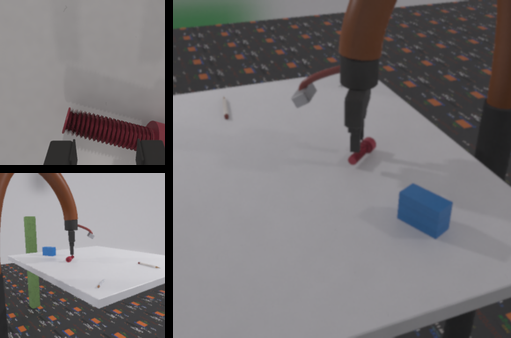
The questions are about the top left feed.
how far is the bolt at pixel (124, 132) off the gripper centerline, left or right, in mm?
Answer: Roughly 13 mm right.
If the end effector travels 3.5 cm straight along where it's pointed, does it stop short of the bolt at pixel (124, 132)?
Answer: No.
